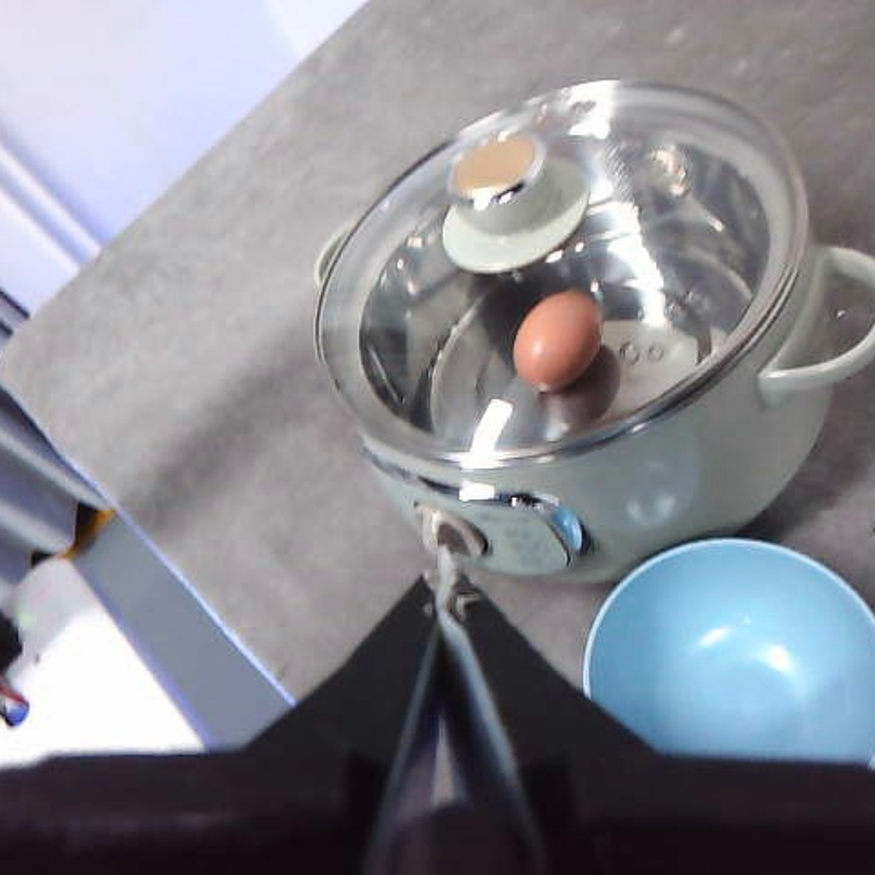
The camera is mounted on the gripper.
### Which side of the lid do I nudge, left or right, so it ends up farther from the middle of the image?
left

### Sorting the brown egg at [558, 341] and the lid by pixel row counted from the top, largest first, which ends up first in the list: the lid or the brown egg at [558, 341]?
the brown egg

